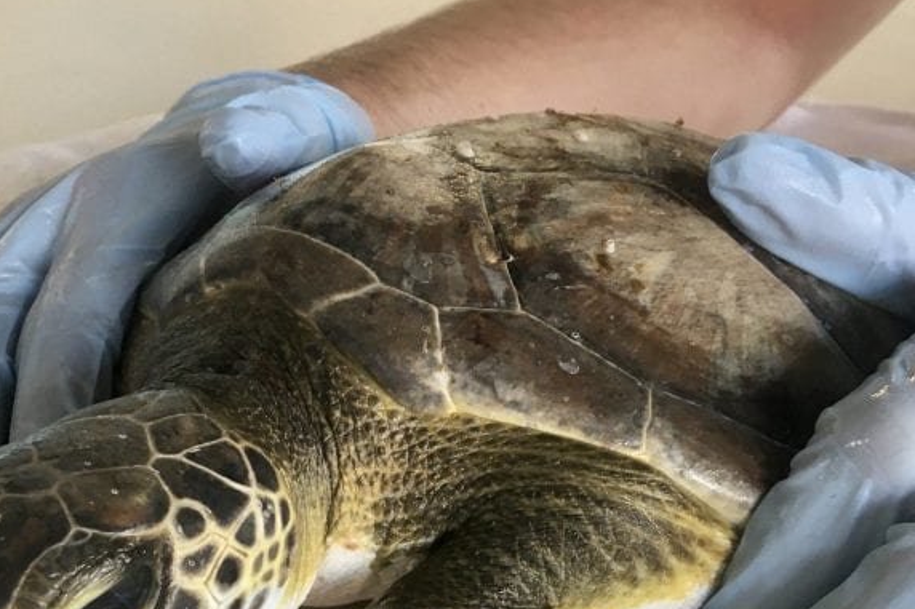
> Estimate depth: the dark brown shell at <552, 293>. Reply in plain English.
In this image, the depth of the dark brown shell at <552, 293> is roughly 14.8 in.
